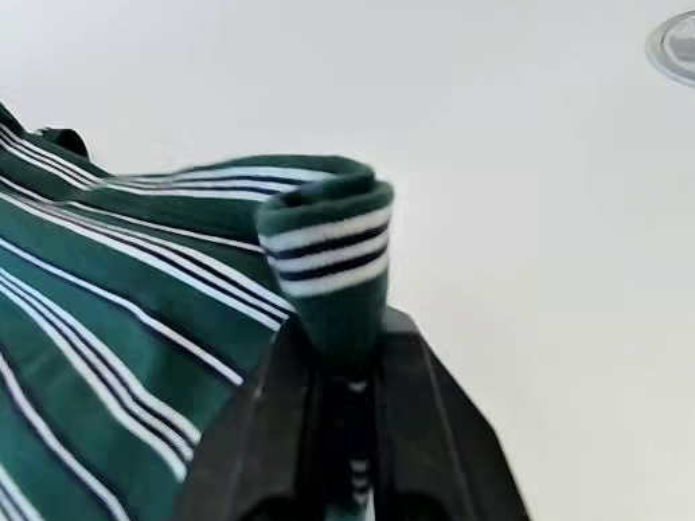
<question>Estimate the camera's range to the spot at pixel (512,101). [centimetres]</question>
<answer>roughly 20.1 centimetres</answer>
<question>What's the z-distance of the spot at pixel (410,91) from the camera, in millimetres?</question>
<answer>roughly 223 millimetres</answer>
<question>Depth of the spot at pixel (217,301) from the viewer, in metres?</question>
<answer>roughly 0.126 metres</answer>
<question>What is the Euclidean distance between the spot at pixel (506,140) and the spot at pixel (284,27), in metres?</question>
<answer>roughly 0.190 metres</answer>
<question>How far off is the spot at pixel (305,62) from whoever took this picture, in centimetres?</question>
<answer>roughly 26.0 centimetres</answer>
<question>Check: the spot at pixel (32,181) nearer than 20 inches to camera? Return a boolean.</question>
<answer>true</answer>
